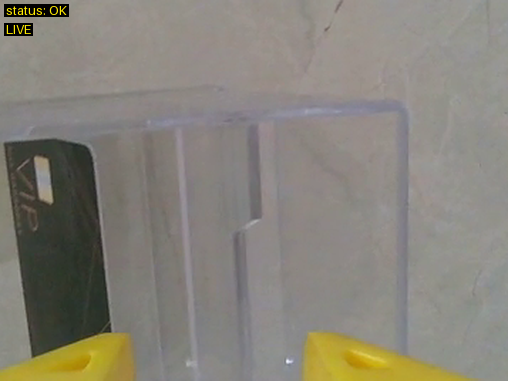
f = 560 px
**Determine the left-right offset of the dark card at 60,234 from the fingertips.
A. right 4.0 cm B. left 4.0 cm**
B.

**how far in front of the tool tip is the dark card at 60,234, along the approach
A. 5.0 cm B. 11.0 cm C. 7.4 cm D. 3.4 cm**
A.

